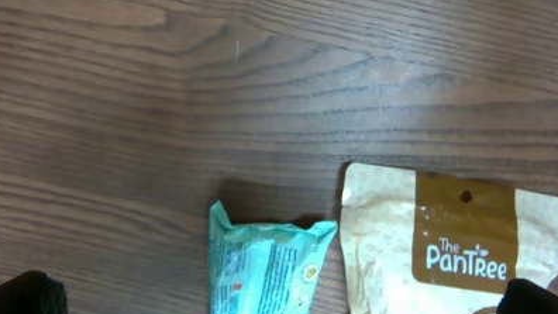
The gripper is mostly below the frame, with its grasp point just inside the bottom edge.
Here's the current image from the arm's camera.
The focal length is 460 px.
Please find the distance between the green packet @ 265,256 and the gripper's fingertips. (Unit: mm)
176 mm from the fingertips.
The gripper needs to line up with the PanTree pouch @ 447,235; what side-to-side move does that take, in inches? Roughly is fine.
Maybe 4 in right.
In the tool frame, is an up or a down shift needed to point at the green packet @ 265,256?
It's down in the gripper's frame.
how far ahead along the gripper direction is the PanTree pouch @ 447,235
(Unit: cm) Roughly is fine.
15 cm along the approach axis.
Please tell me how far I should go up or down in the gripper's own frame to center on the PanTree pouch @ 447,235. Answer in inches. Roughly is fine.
Move 4 in down.
